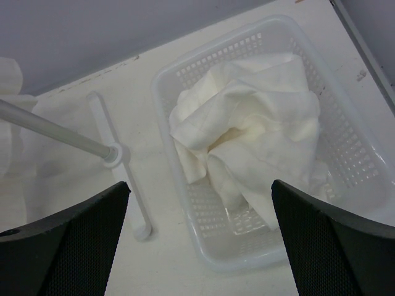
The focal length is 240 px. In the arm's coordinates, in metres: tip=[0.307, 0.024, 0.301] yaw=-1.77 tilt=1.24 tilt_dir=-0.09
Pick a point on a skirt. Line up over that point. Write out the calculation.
Skirt: pixel (247, 133)
Spot straight below the gripper: (254, 218)
Gap right in the image ≈ 0.008 m (measured in the arm's xy plane; from this camera angle, the point appears left of the landing spot)
Gap up in the image ≈ 0.119 m
Image right, in the arm's axes = (cos(yaw), sin(yaw)) = (cos(-1.77), sin(-1.77)) = (-0.198, -0.980)
Image up, in the arm's axes = (-sin(yaw), cos(yaw)) = (0.980, -0.198)
Move = gap right × image right + gap up × image up = 0.008 × (-0.198, -0.980) + 0.119 × (0.980, -0.198) = (0.115, -0.031) m
Target = tip + move = (0.307, 0.024) + (0.115, -0.031) = (0.422, -0.007) m
Distance to move = √(0.115² + (-0.031)²) = 0.119 m
Already lined up (within 0.02 m)? 0.119 ≥ 0.02, so no
